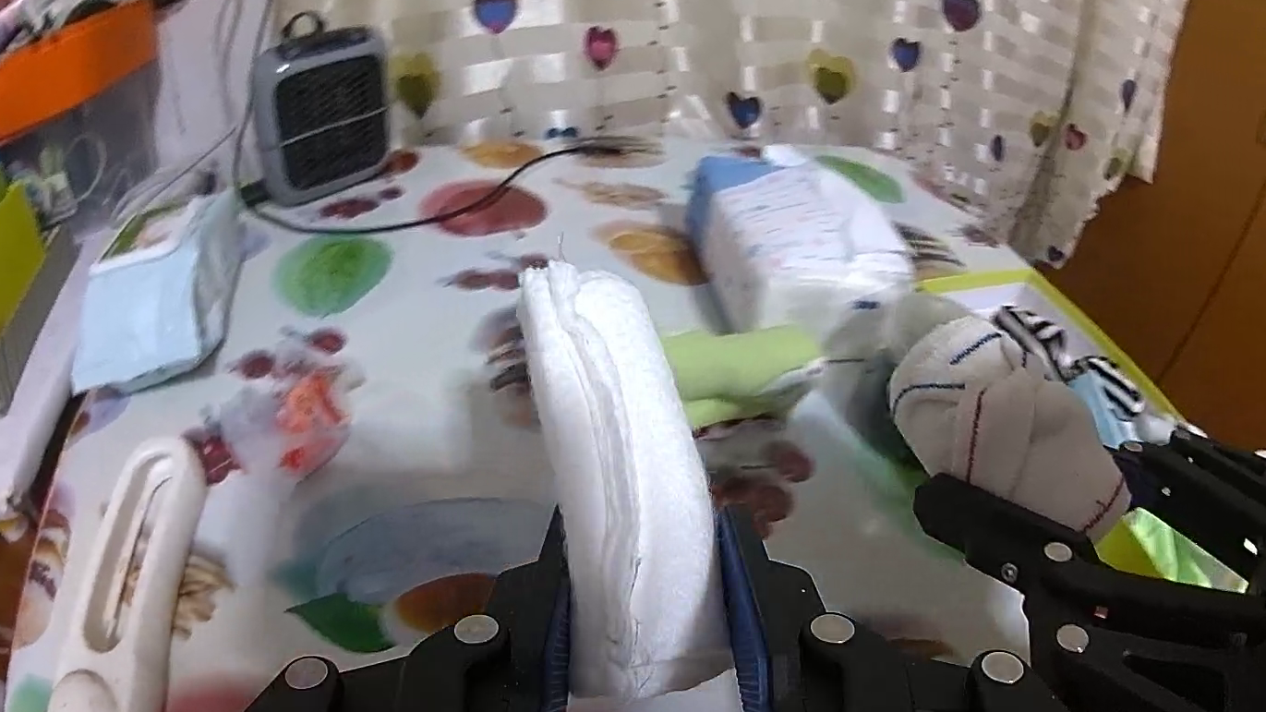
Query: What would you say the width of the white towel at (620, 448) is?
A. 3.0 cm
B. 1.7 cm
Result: A.
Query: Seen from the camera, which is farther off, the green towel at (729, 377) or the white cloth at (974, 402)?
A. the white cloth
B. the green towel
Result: B.
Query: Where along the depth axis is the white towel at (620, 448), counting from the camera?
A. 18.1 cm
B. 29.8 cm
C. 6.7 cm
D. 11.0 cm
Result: D.
